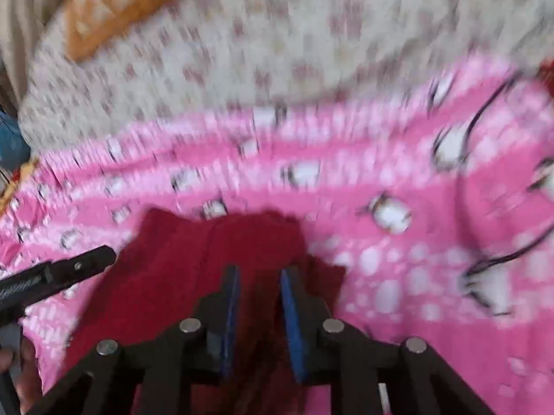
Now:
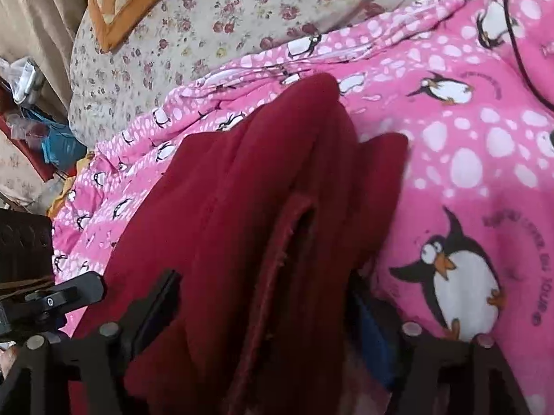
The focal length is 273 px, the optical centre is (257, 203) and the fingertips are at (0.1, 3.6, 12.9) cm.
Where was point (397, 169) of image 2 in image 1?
[337, 294]
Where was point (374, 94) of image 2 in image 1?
[325, 200]
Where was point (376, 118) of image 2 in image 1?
[324, 231]
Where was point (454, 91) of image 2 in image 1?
[396, 216]
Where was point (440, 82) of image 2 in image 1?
[387, 201]
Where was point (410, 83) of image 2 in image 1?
[360, 198]
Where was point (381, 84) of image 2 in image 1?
[333, 189]
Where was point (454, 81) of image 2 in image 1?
[399, 200]
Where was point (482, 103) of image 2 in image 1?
[416, 235]
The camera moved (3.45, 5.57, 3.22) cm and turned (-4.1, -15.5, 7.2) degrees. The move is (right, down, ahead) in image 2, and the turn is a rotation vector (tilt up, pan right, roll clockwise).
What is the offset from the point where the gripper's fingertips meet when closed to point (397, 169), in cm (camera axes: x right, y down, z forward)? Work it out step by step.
In image 1: (337, 294)
Lens distortion: too large to triangulate
Depth by eye ≈ 11.9 cm
Right of the camera ≈ 6.8 cm
Down from the camera ≈ -1.6 cm
Offset = (right, down, depth) - fingertips = (6.8, -1.6, 11.9) - (0.1, 3.6, 12.9) = (6.7, -5.2, -1.0) cm
Would closing now pinch that exact spot? no
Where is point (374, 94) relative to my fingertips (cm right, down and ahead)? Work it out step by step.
In image 1: (325, 200)
Lens distortion: too large to triangulate
Depth by eye ≈ 20.1 cm
Right of the camera ≈ 9.8 cm
Down from the camera ≈ -9.1 cm
Offset = (right, down, depth) - fingertips = (9.8, -9.1, 20.1) - (0.1, 3.6, 12.9) = (9.7, -12.7, 7.2) cm
Would closing now pinch that exact spot? no
